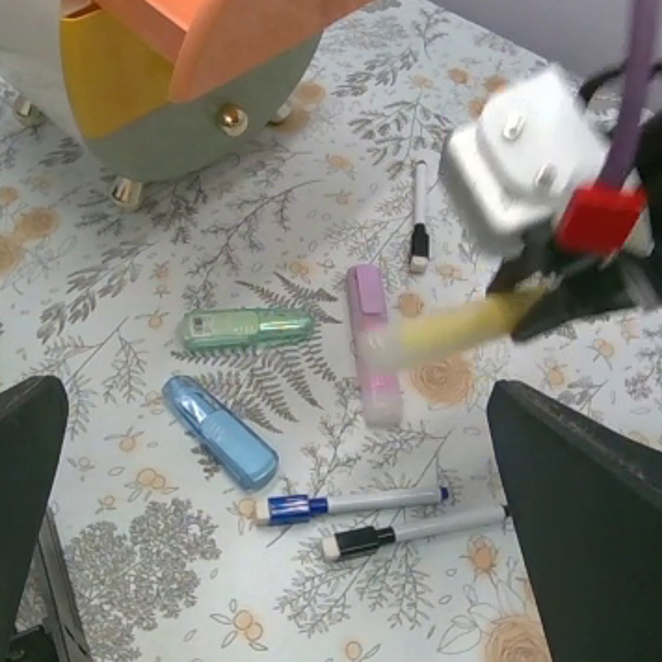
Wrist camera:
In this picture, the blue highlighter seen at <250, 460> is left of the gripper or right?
Left, I think.

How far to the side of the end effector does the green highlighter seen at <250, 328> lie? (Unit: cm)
2.1 centimeters left, roughly.

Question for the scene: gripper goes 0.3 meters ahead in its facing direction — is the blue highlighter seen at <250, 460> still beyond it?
No

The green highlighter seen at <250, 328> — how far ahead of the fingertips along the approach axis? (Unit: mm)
208 millimeters more.

